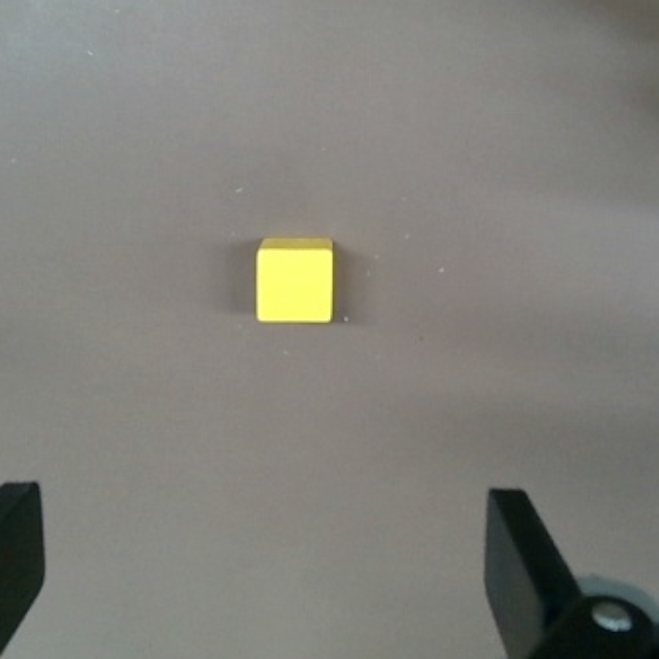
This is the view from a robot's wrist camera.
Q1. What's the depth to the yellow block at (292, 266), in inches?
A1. Approximately 19.8 in.

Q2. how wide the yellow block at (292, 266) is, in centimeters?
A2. Approximately 5.1 cm.

